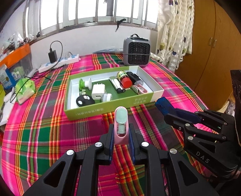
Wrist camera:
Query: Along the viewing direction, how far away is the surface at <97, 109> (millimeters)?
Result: 184 mm
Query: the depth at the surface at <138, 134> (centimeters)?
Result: 9.5 cm
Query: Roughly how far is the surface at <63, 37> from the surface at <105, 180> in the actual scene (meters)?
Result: 0.746 m
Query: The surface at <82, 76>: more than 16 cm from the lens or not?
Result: yes
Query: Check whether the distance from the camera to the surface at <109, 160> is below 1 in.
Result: no
